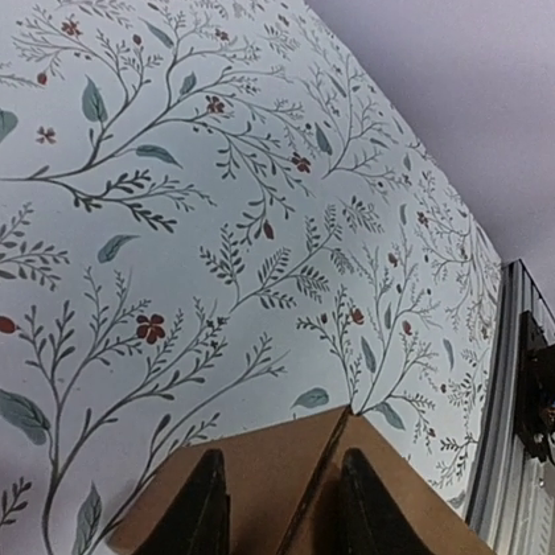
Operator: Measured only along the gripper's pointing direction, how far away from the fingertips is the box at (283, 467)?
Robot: ~0.008 metres
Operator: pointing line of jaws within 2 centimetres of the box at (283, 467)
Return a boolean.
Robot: true
